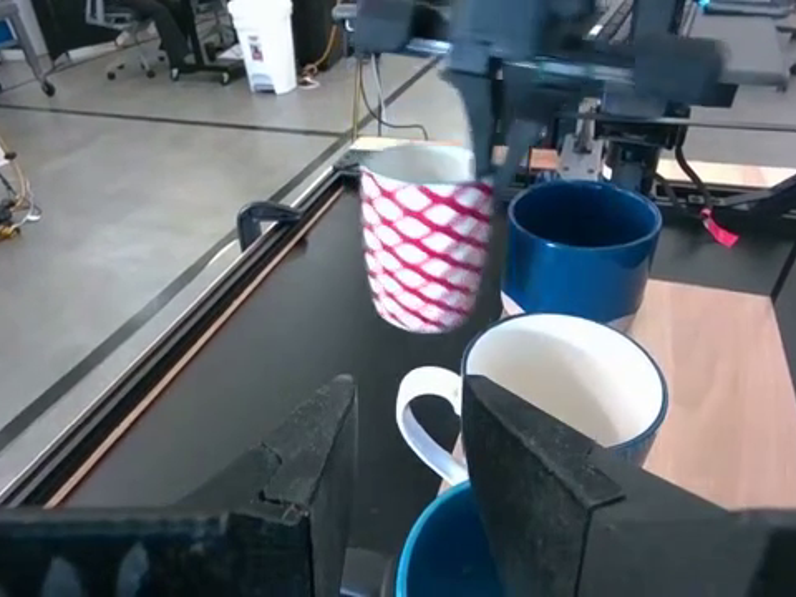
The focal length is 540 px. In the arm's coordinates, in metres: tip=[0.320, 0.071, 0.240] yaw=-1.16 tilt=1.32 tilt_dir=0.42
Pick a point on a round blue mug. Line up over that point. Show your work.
Round blue mug: at (582, 223)
Where the gripper would land: below the image
Error right in the image ≈ 0.160 m
Error up in the image ≈ 0.313 m
Image right, in the arm's axes = (cos(yaw), sin(yaw)) = (cos(-1.16), sin(-1.16)) = (0.399, -0.917)
Image up, in the arm's axes = (-sin(yaw), cos(yaw)) = (0.917, 0.399)
Move = error right * image right + error up * image up = 0.160 * (0.399, -0.917) + 0.313 * (0.917, 0.399) = (0.351, -0.022) m
Target = tip + move = (0.320, 0.071) + (0.351, -0.022) = (0.671, 0.049) m
Distance to move = sqrt(0.351^2 + (-0.022)^2) = 0.352 m
Lined up already (within 0.02 m)? 0.352 >= 0.02, so no
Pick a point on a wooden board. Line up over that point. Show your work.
Wooden board: at (730, 450)
Where the gripper would land: below the image
Error right in the image ≈ 0.191 m
Error up in the image ≈ 0.125 m
Image right, in the arm's axes = (cos(yaw), sin(yaw)) = (cos(-1.16), sin(-1.16)) = (0.399, -0.917)
Image up, in the arm's axes = (-sin(yaw), cos(yaw)) = (0.917, 0.399)
Move = error right * image right + error up * image up = 0.191 * (0.399, -0.917) + 0.125 * (0.917, 0.399) = (0.191, -0.125) m
Target = tip + move = (0.320, 0.071) + (0.191, -0.125) = (0.511, -0.054) m
Distance to move = sqrt(0.191^2 + (-0.125)^2) = 0.228 m
Lined up already (within 0.02 m)? 0.228 >= 0.02, so no
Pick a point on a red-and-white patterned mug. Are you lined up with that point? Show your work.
Red-and-white patterned mug: at (428, 206)
Where the gripper would land: below the image
Error right in the image ≈ 0.025 m
Error up in the image ≈ 0.200 m
Image right, in the arm's axes = (cos(yaw), sin(yaw)) = (cos(-1.16), sin(-1.16)) = (0.399, -0.917)
Image up, in the arm's axes = (-sin(yaw), cos(yaw)) = (0.917, 0.399)
Move = error right * image right + error up * image up = 0.025 * (0.399, -0.917) + 0.200 * (0.917, 0.399) = (0.193, 0.057) m
Target = tip + move = (0.320, 0.071) + (0.193, 0.057) = (0.513, 0.128) m
Distance to move = sqrt(0.193^2 + 0.057^2) = 0.201 m
Lined up (within 0.02 m)? 0.201 >= 0.02, so no
